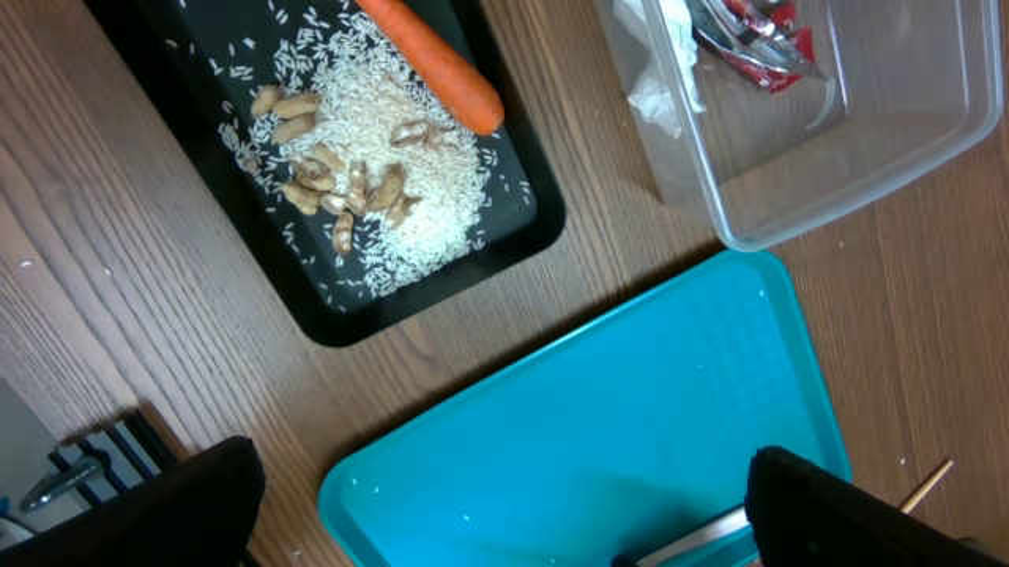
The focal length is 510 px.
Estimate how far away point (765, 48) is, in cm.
31.1
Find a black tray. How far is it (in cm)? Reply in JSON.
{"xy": [338, 315], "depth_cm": 35.9}
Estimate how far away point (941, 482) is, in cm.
51.9
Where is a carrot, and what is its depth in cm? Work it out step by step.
Location: (457, 84)
Edges: (419, 73), (447, 45)
Apparent span = √((447 − 419)² + (73 − 45)²) = 40 px
Actual span ≈ 2.3 cm
Distance from the camera = focal length × actual span ÷ apparent span = 510 × 2.3 ÷ 40 = 29.3 cm
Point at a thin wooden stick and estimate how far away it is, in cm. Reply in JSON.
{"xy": [934, 479], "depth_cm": 51.5}
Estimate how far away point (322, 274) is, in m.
0.351
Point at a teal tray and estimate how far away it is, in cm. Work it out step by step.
Location: (579, 459)
Edges: (332, 533), (814, 355)
Apparent span = √((814 − 332)² + (533 − 355)²) = 514 px
Actual span ≈ 42.3 cm
Distance from the camera = focal length × actual span ÷ apparent span = 510 × 42.3 ÷ 514 = 42.0 cm
